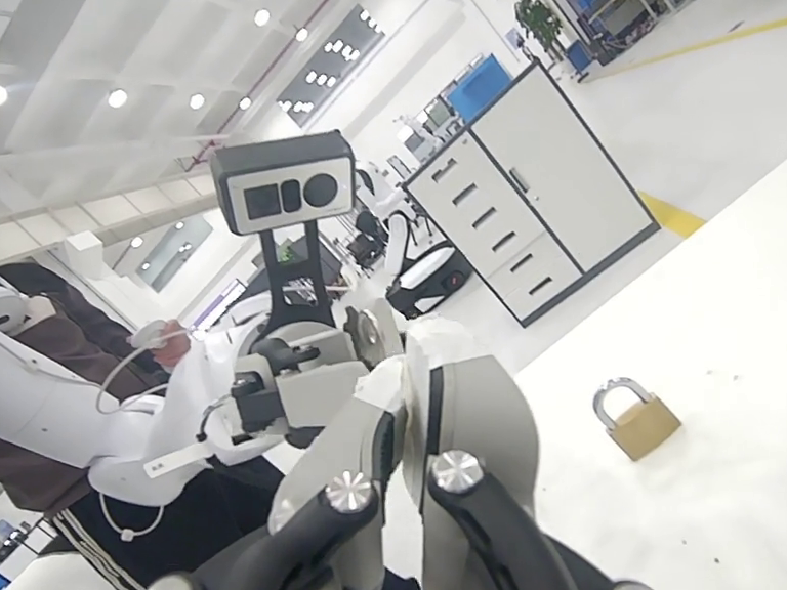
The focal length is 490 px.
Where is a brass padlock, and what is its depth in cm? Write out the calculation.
Location: (643, 427)
Endpoints: (610, 435), (653, 395)
Size in pixels = √((653 - 610)² + (435 - 395)²) = 59 px
True size ≈ 4.1 cm
Distance from the camera = focal length · true size / size in pixels = 490 · 4.1 / 59 = 34.1 cm
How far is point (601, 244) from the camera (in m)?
1.972
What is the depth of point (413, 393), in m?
0.109
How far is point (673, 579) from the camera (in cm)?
27.2
